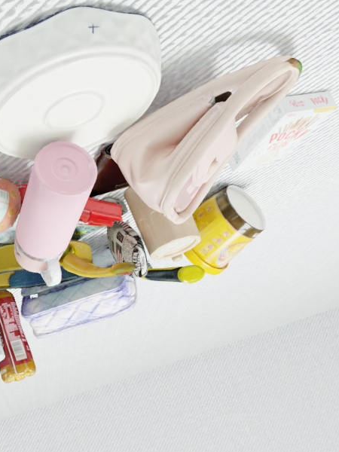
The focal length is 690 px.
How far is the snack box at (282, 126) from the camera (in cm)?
96.5
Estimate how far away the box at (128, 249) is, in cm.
103.5
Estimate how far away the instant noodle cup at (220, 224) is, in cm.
114.0
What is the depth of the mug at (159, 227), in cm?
102.3
